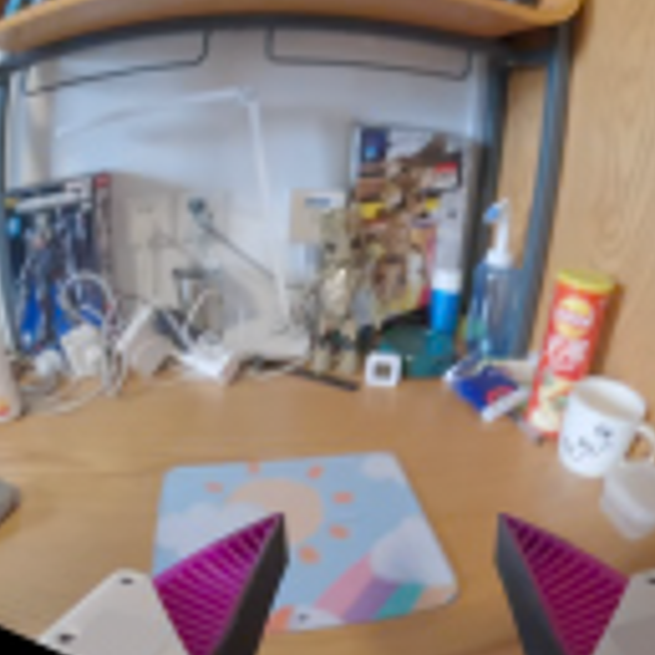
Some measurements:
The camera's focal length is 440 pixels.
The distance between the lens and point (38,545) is 33 centimeters.
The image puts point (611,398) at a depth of 45 centimeters.
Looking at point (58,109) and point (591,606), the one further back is point (58,109).
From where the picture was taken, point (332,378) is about 65 centimeters away.
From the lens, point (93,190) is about 60 centimeters away.
